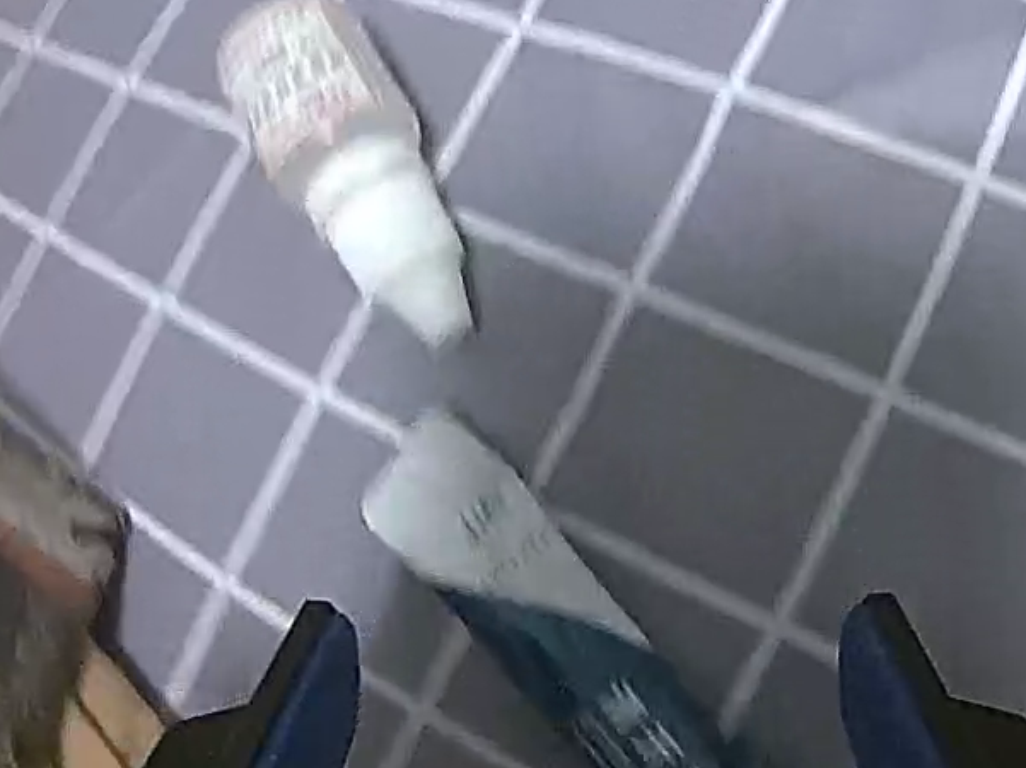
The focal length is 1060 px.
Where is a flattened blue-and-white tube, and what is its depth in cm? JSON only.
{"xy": [630, 753], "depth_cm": 12.2}
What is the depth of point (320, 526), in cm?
15.2
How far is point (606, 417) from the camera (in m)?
0.145
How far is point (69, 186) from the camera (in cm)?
18.6
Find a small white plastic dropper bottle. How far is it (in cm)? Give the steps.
Pixel: (340, 139)
Edges: (294, 206), (423, 136)
Size in the image = sqrt((423 - 294)^2 + (206 - 136)^2) = 147 px
True size: about 2.2 cm
Distance from the camera = focal length * true size / size in the image = 1060 * 2.2 / 147 = 15.9 cm
